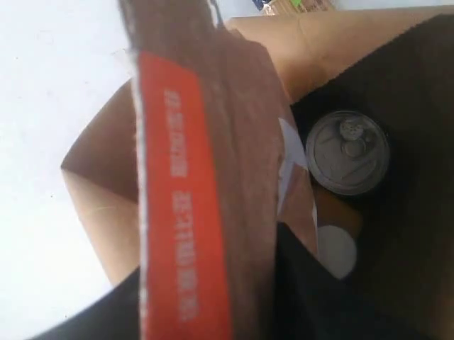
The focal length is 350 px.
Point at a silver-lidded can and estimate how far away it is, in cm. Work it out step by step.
Location: (347, 146)
Endpoints: (347, 110), (347, 195)
Apparent size = 195 - 110 = 85 px
Actual size ≈ 6.7 cm
Depth = focal length · actual size / apparent size = 350 · 6.7 / 85 = 27.6 cm
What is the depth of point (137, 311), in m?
0.07
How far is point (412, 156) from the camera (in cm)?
27.0
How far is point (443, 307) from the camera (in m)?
0.19
